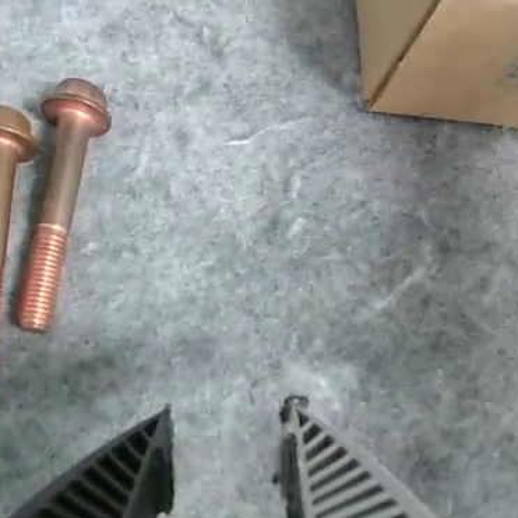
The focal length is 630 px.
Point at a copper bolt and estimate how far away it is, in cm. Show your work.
Pixel: (77, 104)
Edges: (51, 320), (80, 80)
Apparent size = √((80 - 51)² + (320 - 80)²) = 242 px
True size ≈ 7.0 cm
Distance from the camera = focal length · true size / apparent size = 630 · 7.0 / 242 = 18.2 cm
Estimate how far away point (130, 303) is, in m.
0.18
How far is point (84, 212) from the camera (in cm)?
18.6
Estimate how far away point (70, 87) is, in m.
0.18
